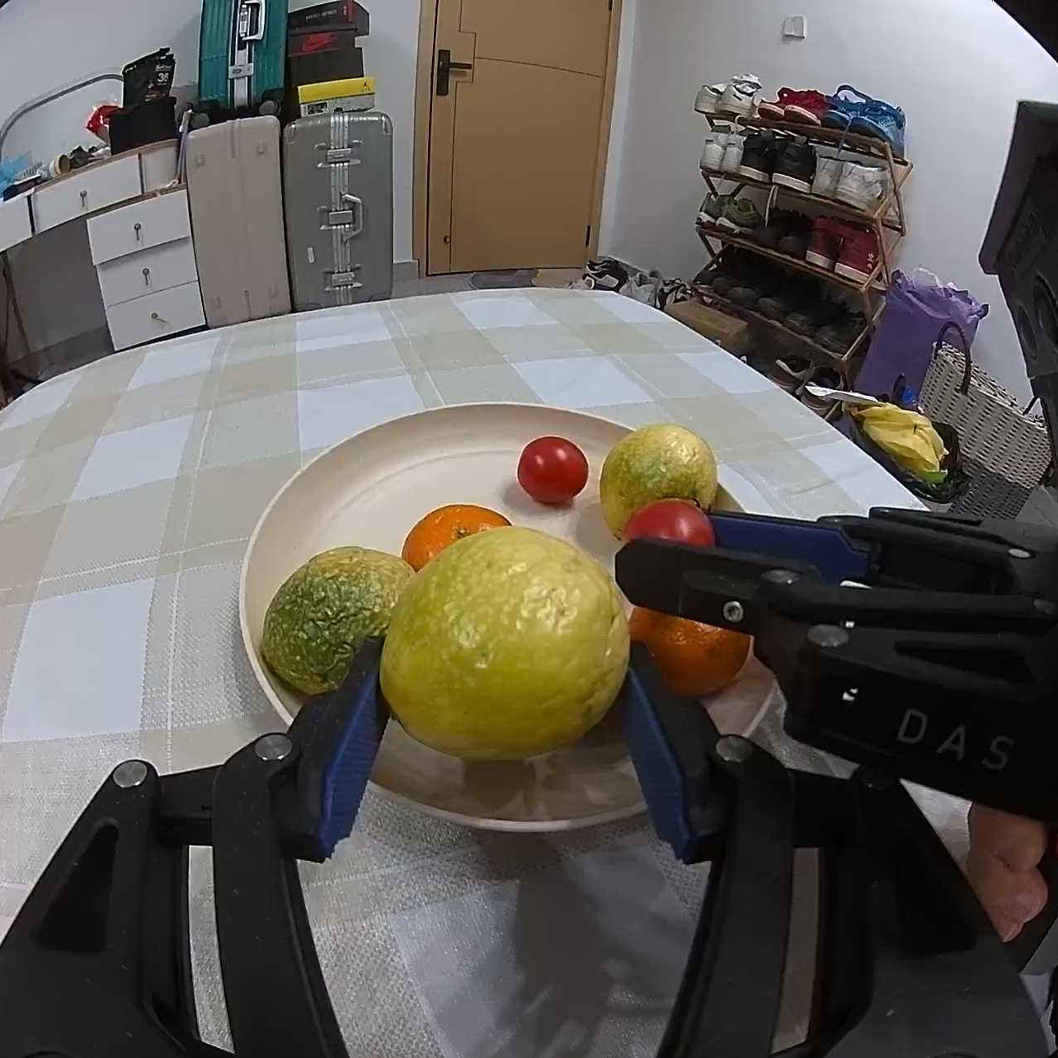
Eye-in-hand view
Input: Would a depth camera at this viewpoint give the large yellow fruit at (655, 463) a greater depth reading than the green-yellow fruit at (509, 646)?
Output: yes
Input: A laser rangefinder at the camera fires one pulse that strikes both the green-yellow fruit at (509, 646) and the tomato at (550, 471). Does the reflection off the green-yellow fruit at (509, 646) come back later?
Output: no
